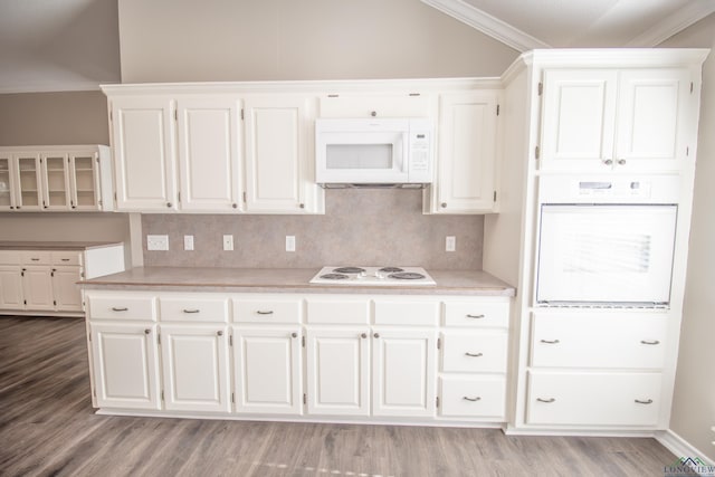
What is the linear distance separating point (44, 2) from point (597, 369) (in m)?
5.10

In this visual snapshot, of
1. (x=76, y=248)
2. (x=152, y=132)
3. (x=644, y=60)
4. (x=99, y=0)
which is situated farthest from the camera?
(x=76, y=248)

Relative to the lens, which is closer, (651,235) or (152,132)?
(651,235)

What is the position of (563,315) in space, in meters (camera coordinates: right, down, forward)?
(1.20, 0.45, 1.96)

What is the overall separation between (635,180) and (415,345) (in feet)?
5.07

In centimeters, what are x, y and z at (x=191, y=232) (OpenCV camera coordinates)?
(-132, -4, 267)

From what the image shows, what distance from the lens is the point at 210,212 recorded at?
2395mm

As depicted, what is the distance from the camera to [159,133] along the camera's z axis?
2.31 metres

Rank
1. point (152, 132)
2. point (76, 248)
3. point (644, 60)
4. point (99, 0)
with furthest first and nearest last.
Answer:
point (76, 248) > point (99, 0) > point (152, 132) > point (644, 60)

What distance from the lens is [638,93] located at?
1830 mm

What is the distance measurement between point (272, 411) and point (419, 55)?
8.85 feet

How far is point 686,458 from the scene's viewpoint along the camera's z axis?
72.7 inches

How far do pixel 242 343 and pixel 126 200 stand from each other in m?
1.33

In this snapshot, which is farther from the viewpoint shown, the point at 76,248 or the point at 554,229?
the point at 76,248

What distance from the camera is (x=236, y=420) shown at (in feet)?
7.20

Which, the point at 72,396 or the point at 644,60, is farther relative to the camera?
the point at 72,396

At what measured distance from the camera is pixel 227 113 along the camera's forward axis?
227 centimetres

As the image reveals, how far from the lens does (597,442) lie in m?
2.00

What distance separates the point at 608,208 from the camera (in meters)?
1.88

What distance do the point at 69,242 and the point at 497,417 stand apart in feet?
17.3

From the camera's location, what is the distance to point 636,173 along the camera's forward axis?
186 cm

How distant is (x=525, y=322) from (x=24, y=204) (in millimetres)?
5898

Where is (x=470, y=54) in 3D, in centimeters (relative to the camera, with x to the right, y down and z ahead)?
(84, -137, 250)
